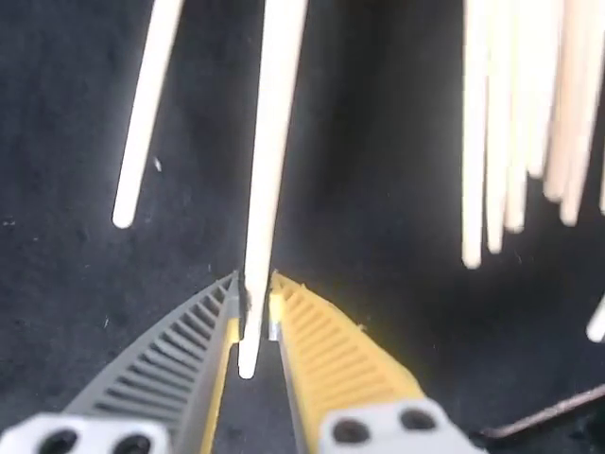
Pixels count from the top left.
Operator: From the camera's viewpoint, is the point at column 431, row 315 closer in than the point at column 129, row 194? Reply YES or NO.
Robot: NO
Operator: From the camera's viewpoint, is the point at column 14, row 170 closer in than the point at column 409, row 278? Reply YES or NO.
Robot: YES
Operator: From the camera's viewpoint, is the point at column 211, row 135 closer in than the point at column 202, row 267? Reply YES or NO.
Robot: YES
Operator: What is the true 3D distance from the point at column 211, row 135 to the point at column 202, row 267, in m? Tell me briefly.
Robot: Roughly 0.047 meters in a straight line.
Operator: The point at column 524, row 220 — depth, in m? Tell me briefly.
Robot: Somewhere near 0.146 meters.
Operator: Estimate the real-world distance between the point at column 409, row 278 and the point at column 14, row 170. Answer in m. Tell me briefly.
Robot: Looks like 0.134 meters.
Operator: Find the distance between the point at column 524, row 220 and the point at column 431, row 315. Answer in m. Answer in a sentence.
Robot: My estimate is 0.047 meters.
